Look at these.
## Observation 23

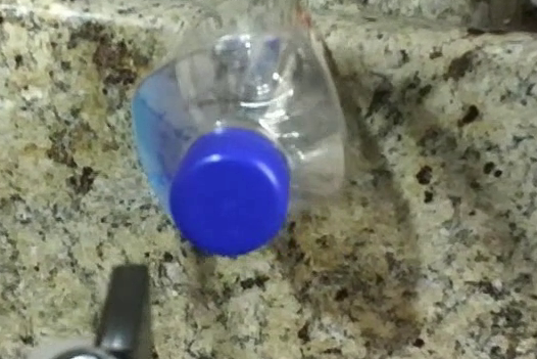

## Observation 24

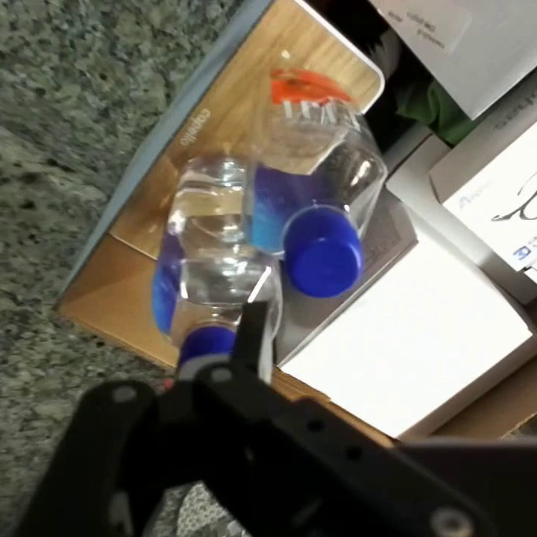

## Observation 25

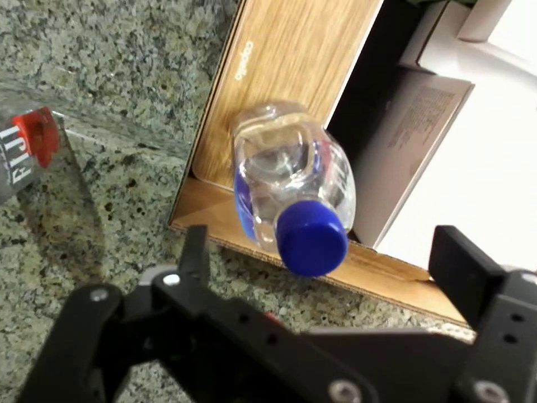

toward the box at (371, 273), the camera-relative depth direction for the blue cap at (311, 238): farther
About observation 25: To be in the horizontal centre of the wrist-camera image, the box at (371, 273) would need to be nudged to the left.
